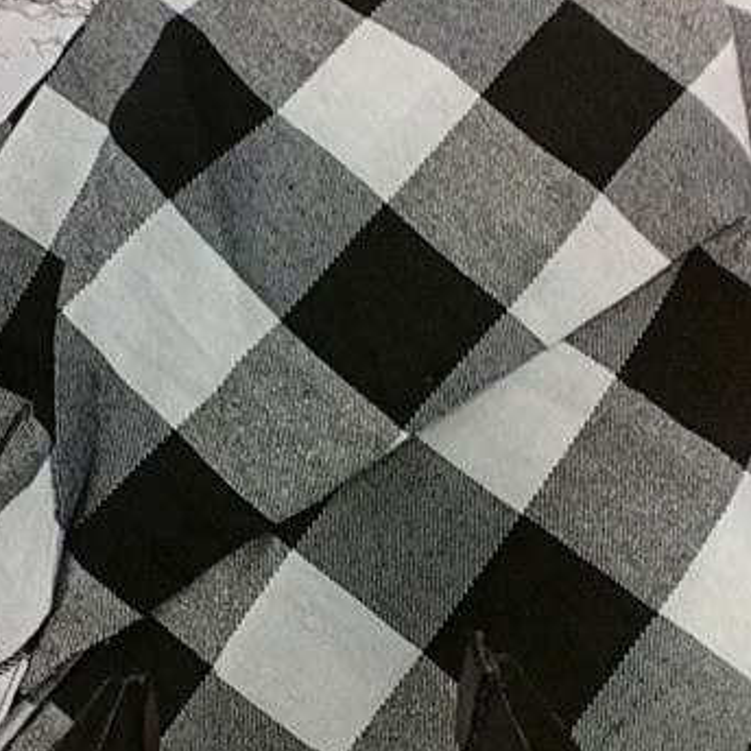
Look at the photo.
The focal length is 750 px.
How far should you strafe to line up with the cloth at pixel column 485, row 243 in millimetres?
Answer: right: 46 mm
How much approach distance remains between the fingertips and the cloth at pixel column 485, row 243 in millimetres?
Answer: approximately 98 mm
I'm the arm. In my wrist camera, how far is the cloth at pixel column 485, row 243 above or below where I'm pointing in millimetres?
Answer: up: 32 mm
